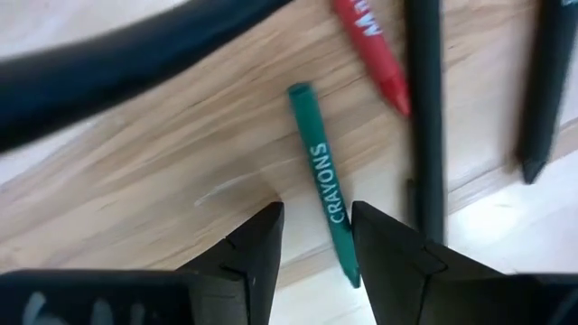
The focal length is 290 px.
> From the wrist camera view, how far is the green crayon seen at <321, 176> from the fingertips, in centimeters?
1.9 centimeters
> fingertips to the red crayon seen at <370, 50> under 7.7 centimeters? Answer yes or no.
Yes
